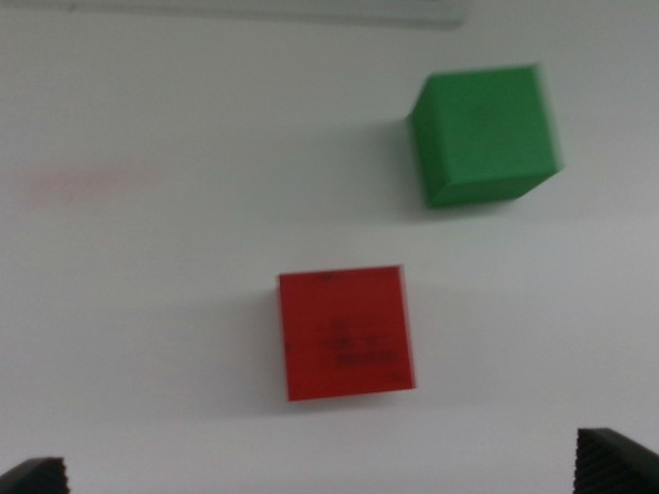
Q: In image coordinates, must the green cube at (485,135) move up or down to reach the red cube at (345,334)?
A: down
Q: Moving the red cube at (345,334) toward the green cube at (485,135): is that a move to the left or to the right in this view?
A: right
Q: Is the red cube at (345,334) narrow enough for the robot's fingers, which open to 94 millimeters?
A: yes
